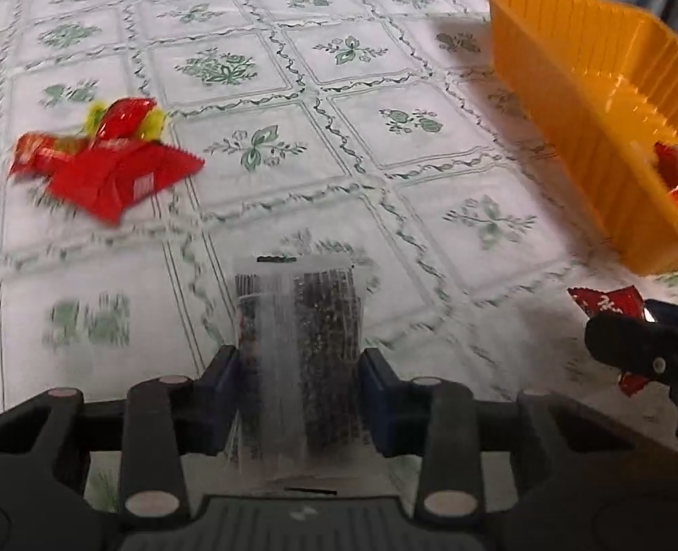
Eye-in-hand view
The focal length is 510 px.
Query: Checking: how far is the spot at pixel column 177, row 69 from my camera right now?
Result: about 12.1 in
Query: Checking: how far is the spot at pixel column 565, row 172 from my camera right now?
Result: about 11.7 in
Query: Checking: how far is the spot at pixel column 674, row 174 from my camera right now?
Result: about 11.1 in
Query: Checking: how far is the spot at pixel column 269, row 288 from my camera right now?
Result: about 6.4 in
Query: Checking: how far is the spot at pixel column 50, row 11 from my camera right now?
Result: about 13.6 in
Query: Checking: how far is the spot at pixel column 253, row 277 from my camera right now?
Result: about 6.5 in
